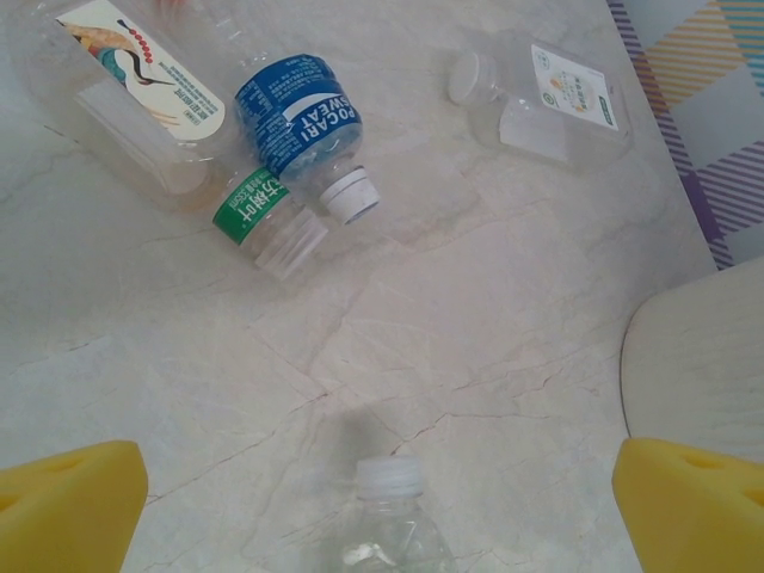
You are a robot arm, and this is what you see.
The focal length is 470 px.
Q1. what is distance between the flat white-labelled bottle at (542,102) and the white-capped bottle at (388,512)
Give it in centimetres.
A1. 31.0 cm

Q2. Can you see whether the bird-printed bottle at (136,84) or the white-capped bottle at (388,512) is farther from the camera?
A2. the white-capped bottle

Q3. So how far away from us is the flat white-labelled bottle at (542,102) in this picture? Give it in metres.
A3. 0.357 m

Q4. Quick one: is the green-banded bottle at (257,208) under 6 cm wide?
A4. yes

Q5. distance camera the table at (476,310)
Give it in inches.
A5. 13.2 in

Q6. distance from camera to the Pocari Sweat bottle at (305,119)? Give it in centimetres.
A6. 25.0 cm

